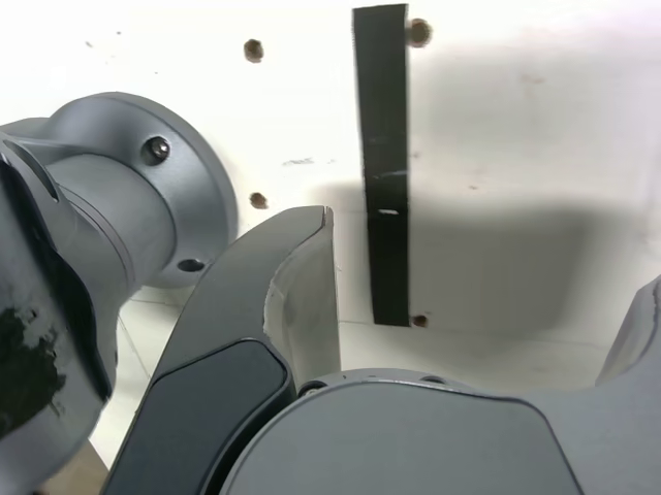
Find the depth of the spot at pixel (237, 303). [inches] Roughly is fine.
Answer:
around 3 inches
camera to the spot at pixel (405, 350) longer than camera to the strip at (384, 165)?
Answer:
yes
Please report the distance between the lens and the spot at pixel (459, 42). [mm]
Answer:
around 142 millimetres
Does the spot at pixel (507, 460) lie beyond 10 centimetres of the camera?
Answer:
no
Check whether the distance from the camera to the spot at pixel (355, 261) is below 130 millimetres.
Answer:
no
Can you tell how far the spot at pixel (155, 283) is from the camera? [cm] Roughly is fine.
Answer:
around 22 centimetres
